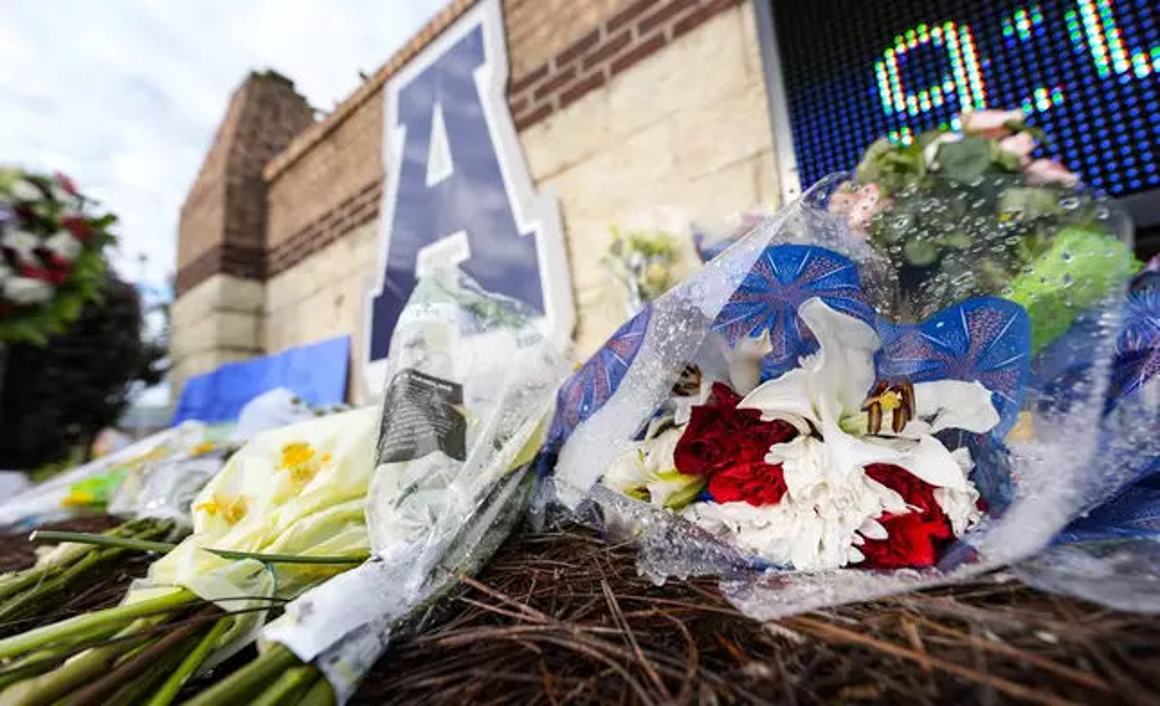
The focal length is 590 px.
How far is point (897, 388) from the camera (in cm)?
42.2
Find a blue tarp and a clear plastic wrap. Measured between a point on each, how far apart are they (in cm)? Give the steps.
Blue tarp: at (265, 377), depth: about 215.5 cm
Clear plastic wrap: at (908, 332), depth: about 42.2 cm
Gap across the image: about 138.1 cm
Depth gap = 215.5 - 42.2 = 173.3 cm
Straight-line distance = sqrt(gap across the image^2 + depth gap^2) = sqrt(138.1^2 + 173.3^2) = 221.6 cm
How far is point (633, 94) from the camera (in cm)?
133.4
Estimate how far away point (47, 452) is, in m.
2.11
